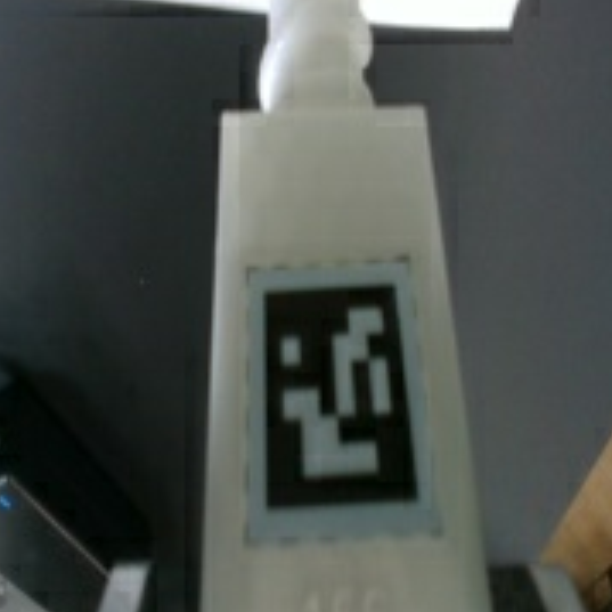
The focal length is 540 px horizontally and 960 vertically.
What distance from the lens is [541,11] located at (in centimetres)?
20.4

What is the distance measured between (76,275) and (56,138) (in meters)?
0.047

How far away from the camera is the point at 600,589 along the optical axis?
89.03 inches

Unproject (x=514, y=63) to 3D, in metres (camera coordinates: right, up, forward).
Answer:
(0.081, 0.053, 0.213)

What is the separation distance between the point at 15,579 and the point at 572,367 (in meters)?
0.329

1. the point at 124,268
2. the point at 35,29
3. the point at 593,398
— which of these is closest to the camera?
the point at 35,29

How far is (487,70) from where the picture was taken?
0.701 ft

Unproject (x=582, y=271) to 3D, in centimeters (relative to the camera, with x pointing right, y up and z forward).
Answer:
(14.0, 1.0, 27.5)

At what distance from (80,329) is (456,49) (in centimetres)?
18.9

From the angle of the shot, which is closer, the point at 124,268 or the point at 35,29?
the point at 35,29

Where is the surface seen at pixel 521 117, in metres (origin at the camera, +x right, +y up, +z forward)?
(0.089, 0.044, 0.226)

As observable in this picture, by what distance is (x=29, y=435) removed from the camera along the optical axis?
0.913 feet

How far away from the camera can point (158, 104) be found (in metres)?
0.208

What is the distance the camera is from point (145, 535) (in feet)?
1.169

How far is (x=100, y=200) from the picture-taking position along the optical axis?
22.8 cm

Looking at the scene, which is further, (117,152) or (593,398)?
(593,398)

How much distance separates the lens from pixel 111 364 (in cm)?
28.0

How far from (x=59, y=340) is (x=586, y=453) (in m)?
0.326

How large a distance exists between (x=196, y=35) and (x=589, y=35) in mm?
150

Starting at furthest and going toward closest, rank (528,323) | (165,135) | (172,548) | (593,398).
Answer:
(172,548) → (593,398) → (528,323) → (165,135)

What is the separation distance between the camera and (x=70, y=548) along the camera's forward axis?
30.3 centimetres

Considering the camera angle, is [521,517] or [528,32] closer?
[528,32]

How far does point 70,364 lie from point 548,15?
238mm
